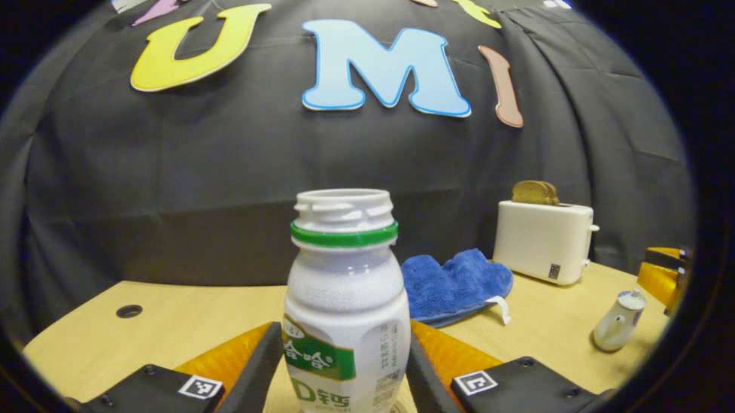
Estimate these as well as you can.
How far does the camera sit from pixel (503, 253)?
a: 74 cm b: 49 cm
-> b
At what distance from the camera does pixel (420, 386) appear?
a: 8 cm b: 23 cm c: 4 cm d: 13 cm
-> a
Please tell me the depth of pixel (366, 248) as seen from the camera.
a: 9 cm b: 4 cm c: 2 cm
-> a
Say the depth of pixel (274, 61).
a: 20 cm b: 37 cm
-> b
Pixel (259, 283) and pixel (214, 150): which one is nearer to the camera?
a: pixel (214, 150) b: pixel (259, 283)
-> a
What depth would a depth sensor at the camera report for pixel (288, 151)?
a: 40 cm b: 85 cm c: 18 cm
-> a
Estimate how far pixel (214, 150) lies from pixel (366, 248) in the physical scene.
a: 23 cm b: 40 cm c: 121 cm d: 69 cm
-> b
